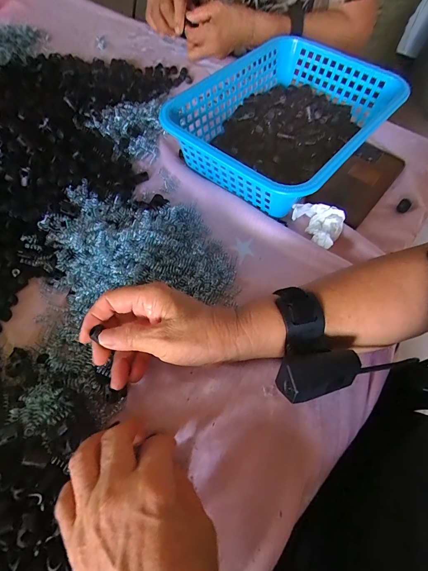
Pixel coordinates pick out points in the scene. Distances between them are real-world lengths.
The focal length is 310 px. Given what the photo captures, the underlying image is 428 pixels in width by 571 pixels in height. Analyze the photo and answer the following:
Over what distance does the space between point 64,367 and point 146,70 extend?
537 millimetres

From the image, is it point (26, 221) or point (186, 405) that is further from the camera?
point (26, 221)

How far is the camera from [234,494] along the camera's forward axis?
254 millimetres

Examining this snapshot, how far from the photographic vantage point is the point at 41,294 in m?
0.345

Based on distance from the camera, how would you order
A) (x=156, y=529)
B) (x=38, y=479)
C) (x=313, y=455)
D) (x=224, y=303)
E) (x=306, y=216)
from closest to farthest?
(x=156, y=529)
(x=38, y=479)
(x=313, y=455)
(x=224, y=303)
(x=306, y=216)

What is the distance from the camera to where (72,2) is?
704 millimetres

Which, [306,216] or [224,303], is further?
[306,216]

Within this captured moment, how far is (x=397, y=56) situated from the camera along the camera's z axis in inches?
57.91

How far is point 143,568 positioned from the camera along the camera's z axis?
0.531ft

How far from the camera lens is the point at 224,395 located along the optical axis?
0.961 ft

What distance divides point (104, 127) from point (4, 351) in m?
0.321

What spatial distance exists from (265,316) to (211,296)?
3.50 inches

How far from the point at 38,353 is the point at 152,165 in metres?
0.291

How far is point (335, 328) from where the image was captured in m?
0.283

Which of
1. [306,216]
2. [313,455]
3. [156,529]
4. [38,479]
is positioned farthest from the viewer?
[306,216]

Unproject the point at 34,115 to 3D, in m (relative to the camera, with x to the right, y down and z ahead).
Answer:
(-0.227, -0.215, 0.396)

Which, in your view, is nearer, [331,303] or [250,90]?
[331,303]

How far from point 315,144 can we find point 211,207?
0.574ft

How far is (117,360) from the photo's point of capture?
10.82 inches

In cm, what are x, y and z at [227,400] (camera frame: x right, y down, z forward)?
(1.3, 10.7, 29.1)

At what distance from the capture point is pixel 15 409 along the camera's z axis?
263mm

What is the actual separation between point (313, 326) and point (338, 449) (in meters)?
0.106

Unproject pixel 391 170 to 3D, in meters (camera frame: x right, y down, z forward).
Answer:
(0.252, -0.164, 0.445)
